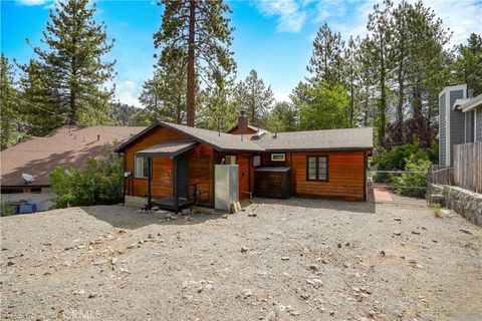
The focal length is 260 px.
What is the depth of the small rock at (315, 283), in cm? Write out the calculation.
Opposite edges: (307, 278), (322, 285)
Real span ≈ 25.5 cm
Span in the image = √((322 − 307)² + (285 − 278)²) = 17 px
Depth = focal length × real span / span in the image = 260 × 25.5 / 17 = 390.0 cm
